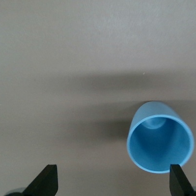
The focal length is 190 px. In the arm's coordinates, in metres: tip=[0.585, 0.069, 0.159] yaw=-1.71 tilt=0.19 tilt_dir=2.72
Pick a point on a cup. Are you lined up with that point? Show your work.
Cup: pixel (160, 143)
Where the gripper would land: (125, 106)
Gap right in the image ≈ 0.059 m
Gap up in the image ≈ -0.052 m
Image right, in the arm's axes = (cos(yaw), sin(yaw)) = (cos(-1.71), sin(-1.71)) = (-0.139, -0.990)
Image up, in the arm's axes = (-sin(yaw), cos(yaw)) = (0.990, -0.139)
Move = gap right × image right + gap up × image up = 0.059 × (-0.139, -0.990) + (-0.052) × (0.990, -0.139) = (-0.060, -0.051) m
New position = tip + move = (0.585, 0.069) + (-0.060, -0.051) = (0.525, 0.018) m
Length of the move = √((-0.060)² + (-0.051)²) = 0.079 m
Lined up (within 0.02 m)? 0.079 ≥ 0.02, so no
